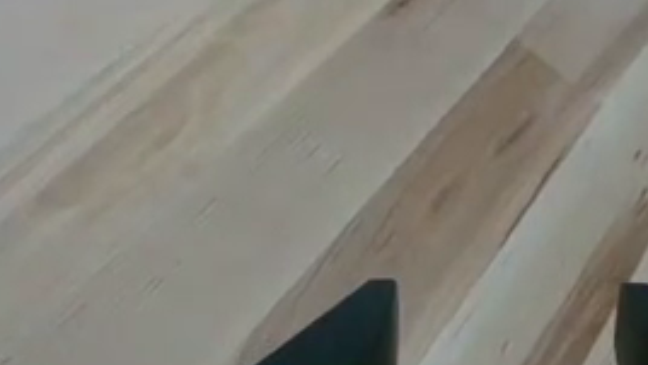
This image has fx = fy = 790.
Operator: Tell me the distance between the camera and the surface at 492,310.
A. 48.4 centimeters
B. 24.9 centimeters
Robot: B
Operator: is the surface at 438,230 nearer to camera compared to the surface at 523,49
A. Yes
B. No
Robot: A
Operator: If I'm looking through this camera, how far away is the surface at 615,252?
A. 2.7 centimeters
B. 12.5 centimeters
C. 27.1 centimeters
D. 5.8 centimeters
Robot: C
